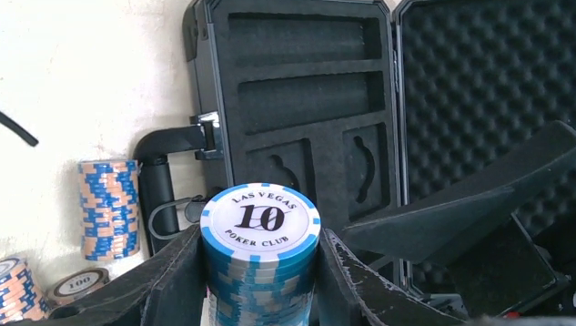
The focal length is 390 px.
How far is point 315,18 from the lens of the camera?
0.358 m

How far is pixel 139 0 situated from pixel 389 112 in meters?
0.255

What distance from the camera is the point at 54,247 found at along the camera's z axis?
0.276 meters

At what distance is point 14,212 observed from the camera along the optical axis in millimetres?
259

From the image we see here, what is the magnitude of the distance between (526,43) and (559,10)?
0.041 metres

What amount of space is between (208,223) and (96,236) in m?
0.170

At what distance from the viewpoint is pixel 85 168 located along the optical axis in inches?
10.12

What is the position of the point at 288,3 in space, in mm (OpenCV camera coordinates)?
(0, -130, 321)

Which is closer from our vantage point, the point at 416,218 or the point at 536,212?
the point at 416,218

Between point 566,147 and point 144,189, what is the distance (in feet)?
0.875

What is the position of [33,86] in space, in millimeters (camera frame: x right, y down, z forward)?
(-172, -51, 261)

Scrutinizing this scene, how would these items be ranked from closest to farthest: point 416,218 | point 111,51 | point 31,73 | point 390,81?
point 416,218, point 31,73, point 111,51, point 390,81

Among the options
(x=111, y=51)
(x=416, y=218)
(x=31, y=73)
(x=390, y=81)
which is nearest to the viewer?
(x=416, y=218)

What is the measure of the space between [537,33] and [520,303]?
0.324 metres

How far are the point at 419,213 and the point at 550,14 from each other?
0.335 metres

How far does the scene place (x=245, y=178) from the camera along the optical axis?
0.308 m

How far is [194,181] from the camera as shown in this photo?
0.333 metres

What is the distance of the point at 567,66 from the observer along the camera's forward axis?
1.315 feet

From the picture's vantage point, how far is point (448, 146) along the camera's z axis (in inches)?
17.08

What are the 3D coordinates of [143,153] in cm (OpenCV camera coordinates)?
(-10.8, -0.7, 29.2)

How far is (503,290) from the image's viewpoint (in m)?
0.201

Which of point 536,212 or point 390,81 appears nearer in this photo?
point 390,81

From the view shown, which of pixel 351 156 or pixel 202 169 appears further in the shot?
pixel 351 156
